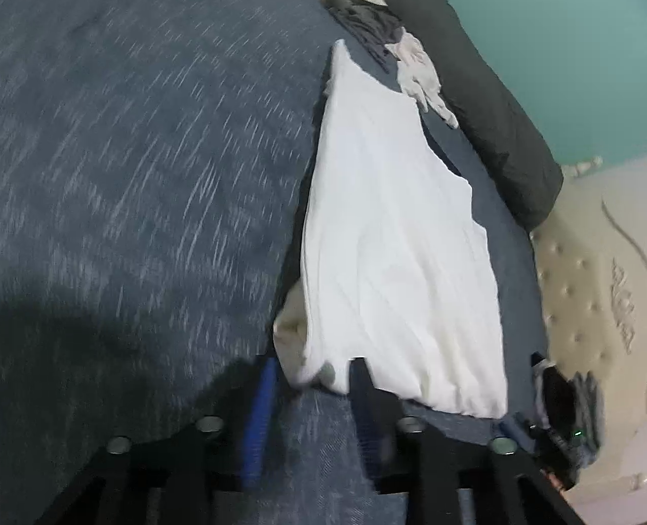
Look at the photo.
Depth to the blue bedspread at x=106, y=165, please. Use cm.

Its depth is about 9.9cm.

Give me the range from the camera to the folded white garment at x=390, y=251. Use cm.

The camera is 21.4cm from the folded white garment at x=390, y=251.

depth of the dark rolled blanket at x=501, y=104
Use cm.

80.1cm or so.

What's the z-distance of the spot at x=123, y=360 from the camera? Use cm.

I'd estimate 8.8cm.

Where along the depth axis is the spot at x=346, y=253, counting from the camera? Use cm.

Roughly 17.4cm.

